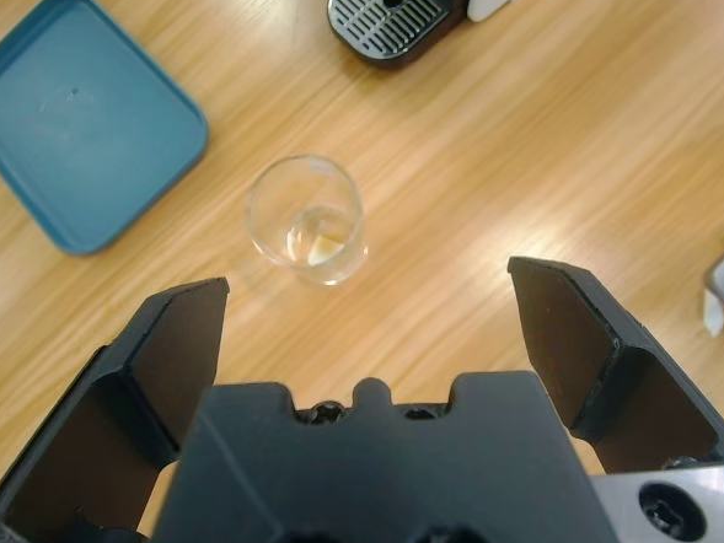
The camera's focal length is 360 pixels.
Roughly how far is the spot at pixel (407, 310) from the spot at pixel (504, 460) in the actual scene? I get 0.246 m.
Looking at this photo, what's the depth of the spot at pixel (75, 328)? Its depth is about 0.314 m.
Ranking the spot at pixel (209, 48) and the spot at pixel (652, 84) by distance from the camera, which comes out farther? That's the spot at pixel (209, 48).
